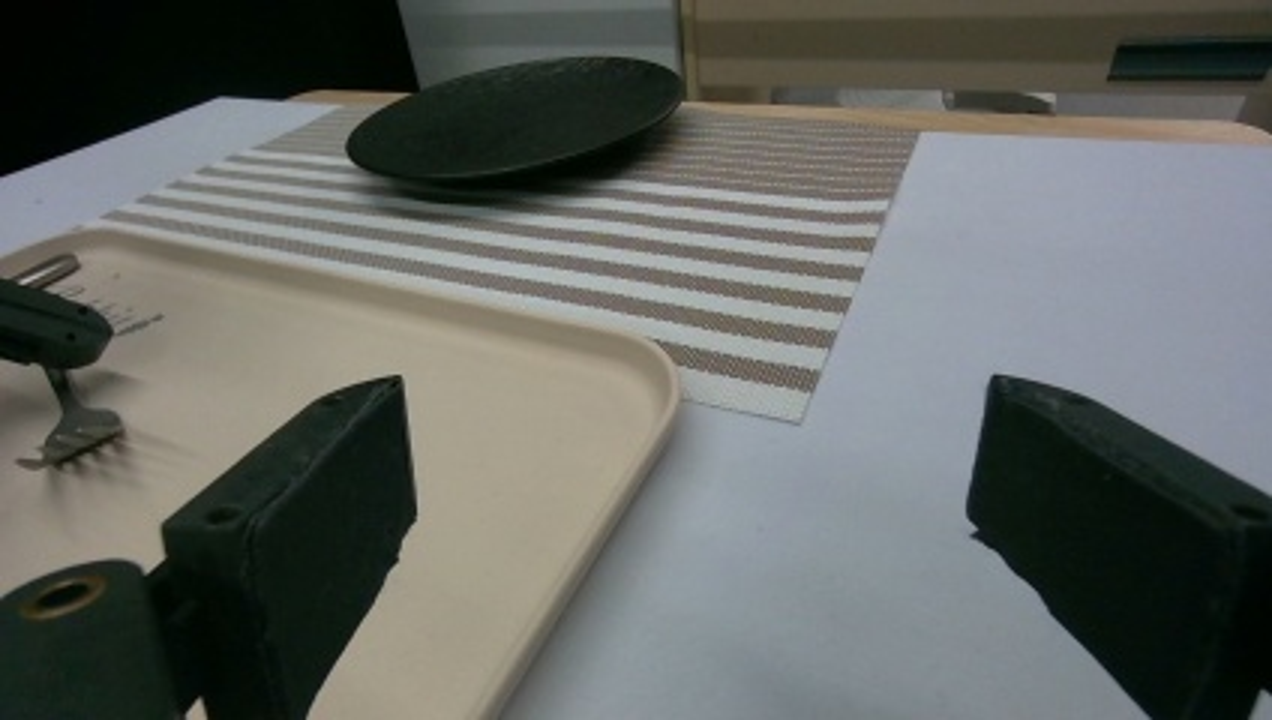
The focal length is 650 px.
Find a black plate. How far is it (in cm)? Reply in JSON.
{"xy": [514, 118], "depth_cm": 42.6}
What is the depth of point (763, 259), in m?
0.273
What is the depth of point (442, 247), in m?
0.313
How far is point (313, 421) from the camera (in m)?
0.079
